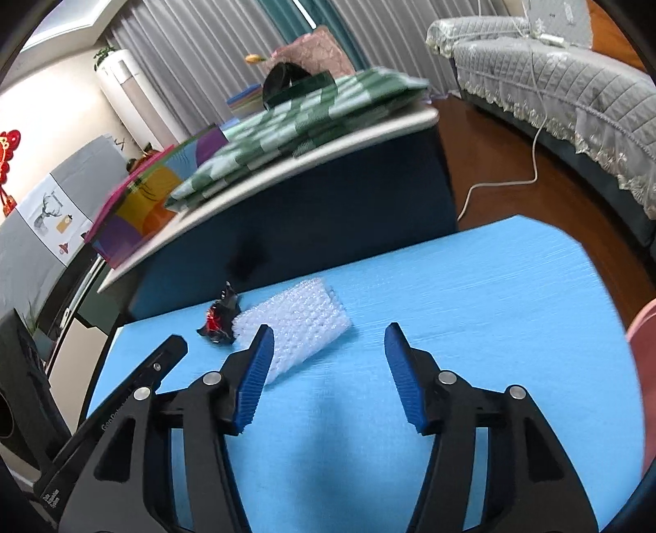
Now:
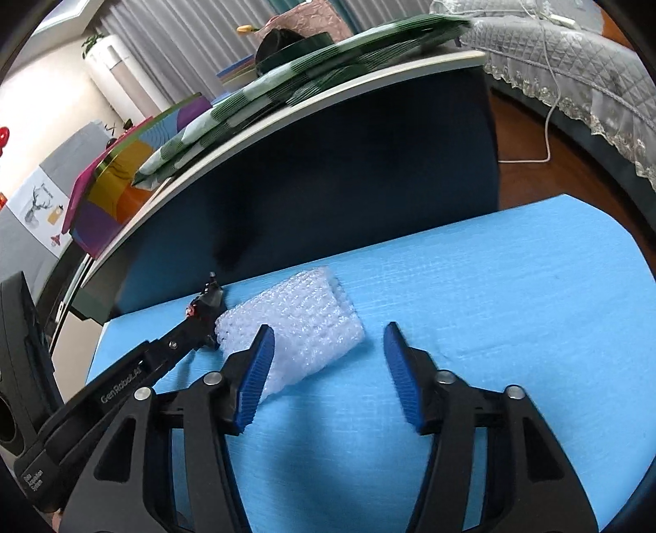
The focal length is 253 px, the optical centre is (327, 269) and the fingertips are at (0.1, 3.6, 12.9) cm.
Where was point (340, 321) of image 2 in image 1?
[334, 313]
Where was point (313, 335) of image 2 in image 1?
[314, 324]
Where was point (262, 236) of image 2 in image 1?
[272, 253]
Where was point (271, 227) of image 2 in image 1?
[279, 247]
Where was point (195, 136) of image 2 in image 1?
[222, 174]
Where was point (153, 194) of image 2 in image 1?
[178, 215]
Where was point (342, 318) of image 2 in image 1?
[335, 311]
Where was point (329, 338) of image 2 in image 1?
[326, 326]
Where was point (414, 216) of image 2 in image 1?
[391, 238]
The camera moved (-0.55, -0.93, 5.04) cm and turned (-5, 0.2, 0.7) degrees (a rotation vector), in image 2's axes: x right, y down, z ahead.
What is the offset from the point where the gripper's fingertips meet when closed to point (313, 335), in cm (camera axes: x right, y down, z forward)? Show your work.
Match in image 1: (314, 324)
Lens distortion: small
Corrected for the turn = (314, 324) rotated by (5, -0.2, -0.7) degrees = (314, 301)
Parallax in y = 301 − 335 = -34 px
Pixels from centre = 301 − 269 = 32 px
Depth = (focal length × move down − pixels from centre × move ahead) / parallax = (253 × (-0.93) − 32 × 5.04) / (-34) = (-235.29 − 161.28) / (-34) = -396.57 / (-34) = 11.7 cm
Right of the camera = (x − centre x) × depth / focal length = (313 − 327) × 11.7 / 253 = -0.6 cm
Down from the camera = (y − centre y) × depth / focal length = (335 − 269) × 11.7 / 253 = 3.1 cm
From the fingertips = (right, down, depth) − fingertips = (-0.6, 3.1, 11.7) − (0.1, 3.6, 12.9) = (-0.7, -0.5, -1.2) cm
Would the fingertips close on that exact spot? yes
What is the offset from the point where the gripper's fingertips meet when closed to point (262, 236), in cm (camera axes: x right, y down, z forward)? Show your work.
Match in image 1: (272, 253)
Lens distortion: small
Corrected for the turn = (272, 253) rotated by (5, -0.2, -0.7) degrees = (270, 231)
Parallax in x = 270 − 262 = 8 px, too small to triangulate
Depth ≈ 16.8 cm
Right of the camera ≈ -4.5 cm
Down from the camera ≈ -2.3 cm
From the fingertips = (right, down, depth) − fingertips = (-4.5, -2.3, 16.8) − (0.1, 3.6, 12.9) = (-4.6, -5.9, 3.9) cm
Would the fingertips close on that exact spot? no
